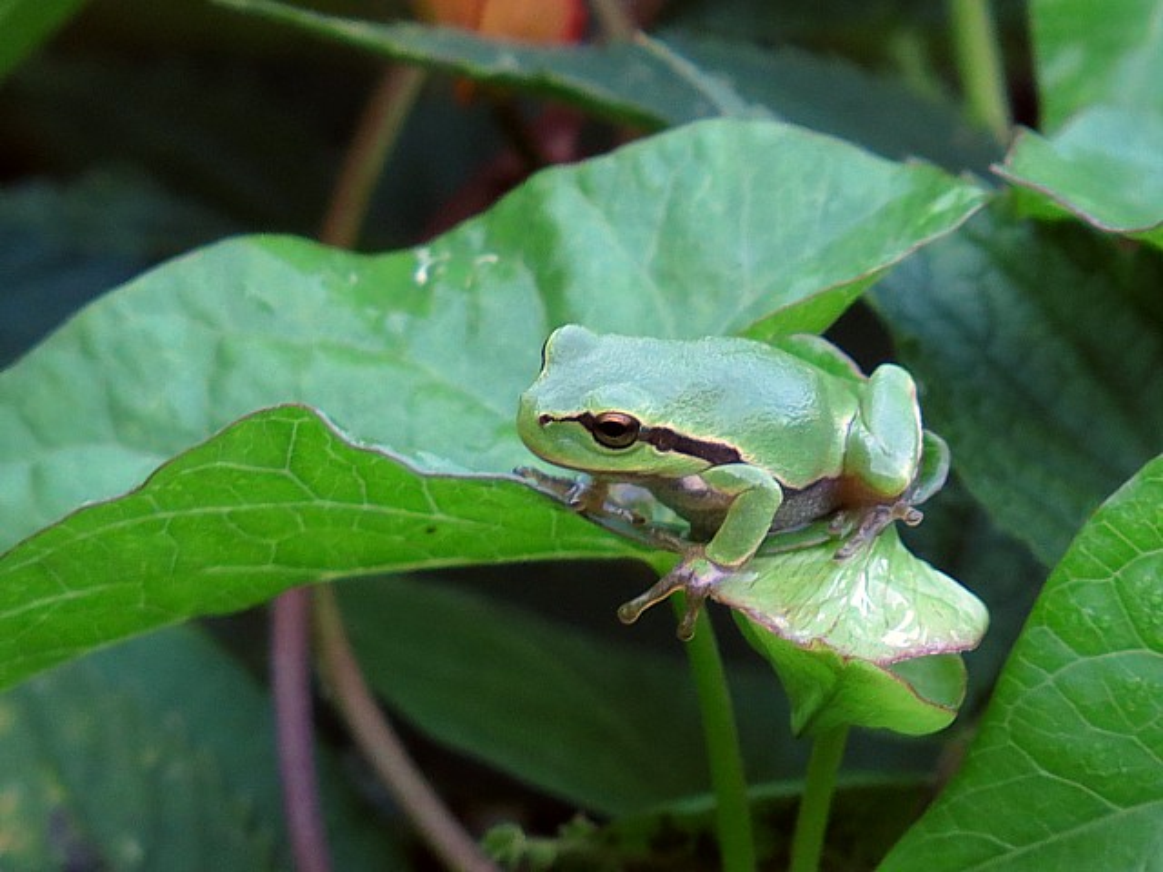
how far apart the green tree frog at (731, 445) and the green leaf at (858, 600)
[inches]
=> Roughly 0.9 inches in a straight line.
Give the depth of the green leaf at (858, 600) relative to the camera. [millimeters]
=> That's 136 millimeters.
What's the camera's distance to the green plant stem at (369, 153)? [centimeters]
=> The camera is 22.1 centimeters from the green plant stem at (369, 153).
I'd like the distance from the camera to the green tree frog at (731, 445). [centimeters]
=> About 15.5 centimeters from the camera.
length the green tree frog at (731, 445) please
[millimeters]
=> Around 33 millimeters, longest side.
